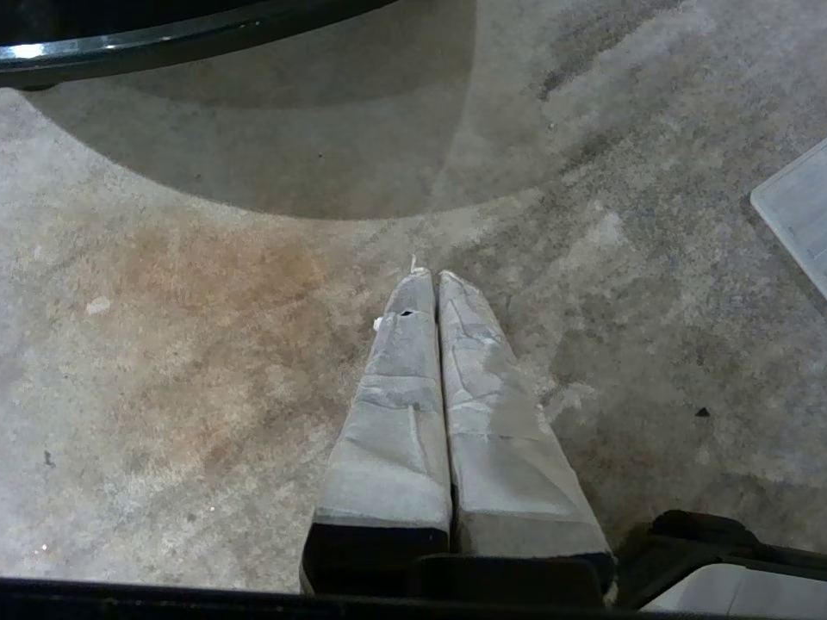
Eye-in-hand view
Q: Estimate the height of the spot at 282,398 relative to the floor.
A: 0.0 centimetres
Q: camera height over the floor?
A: 61.1 centimetres
